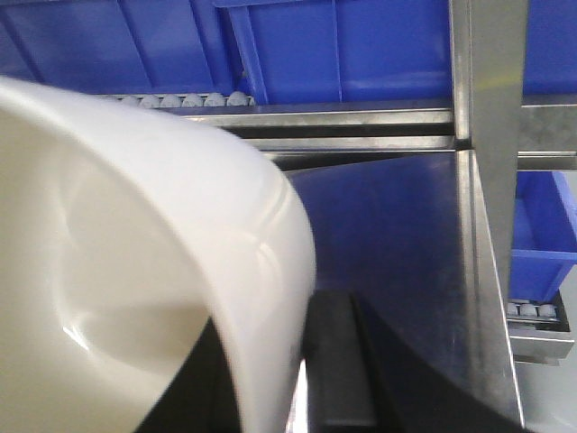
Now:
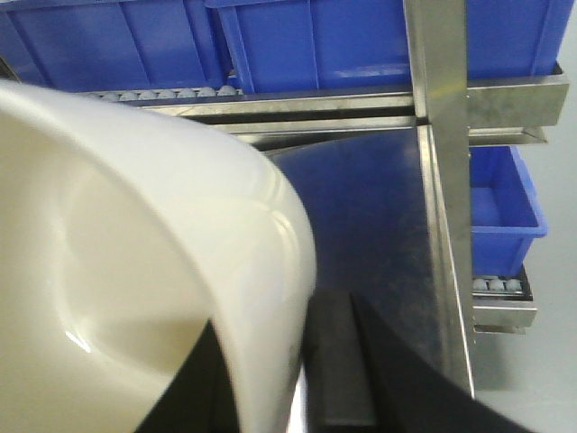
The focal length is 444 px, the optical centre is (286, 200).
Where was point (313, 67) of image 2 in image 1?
[335, 75]
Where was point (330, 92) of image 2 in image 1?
[354, 105]
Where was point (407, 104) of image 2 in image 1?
[445, 121]
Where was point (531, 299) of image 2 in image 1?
[567, 328]
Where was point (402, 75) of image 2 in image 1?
[441, 87]
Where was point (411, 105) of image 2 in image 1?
[451, 123]
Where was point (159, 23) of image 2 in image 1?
[162, 20]
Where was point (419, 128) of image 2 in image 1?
[459, 153]
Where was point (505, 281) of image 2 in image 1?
[538, 307]
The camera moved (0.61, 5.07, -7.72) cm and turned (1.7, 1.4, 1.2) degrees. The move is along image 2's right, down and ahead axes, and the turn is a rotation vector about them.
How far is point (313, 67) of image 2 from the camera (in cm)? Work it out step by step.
In image 1: (335, 75)
Lens distortion: small
Without the rotation = (335, 75) rotated by (-1.7, -1.4, -1.2) degrees = (321, 89)
Disparity in y = 89 − 67 = 22 px
Pixels from centre = 89 − 200 = -111 px
Depth = (focal length × move down − pixels from centre × move ahead) / disparity = (444 × 5.07 − (-111) × (-7.72)) / 22 = (2251.08 − 856.92) / 22 = 1394.16 / 22 = 63.4 cm
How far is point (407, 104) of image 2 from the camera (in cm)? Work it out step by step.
In image 1: (445, 121)
Lens distortion: small
Without the rotation = (445, 121) rotated by (-1.7, -1.4, -1.2) degrees = (431, 132)
Disparity in y = 132 − 104 = 28 px
Pixels from centre = 132 − 200 = -68 px
Depth = (focal length × move down − pixels from centre × move ahead) / disparity = (444 × 5.07 − (-68) × (-7.72)) / 28 = (2251.08 − 524.96) / 28 = 1726.12 / 28 = 61.6 cm
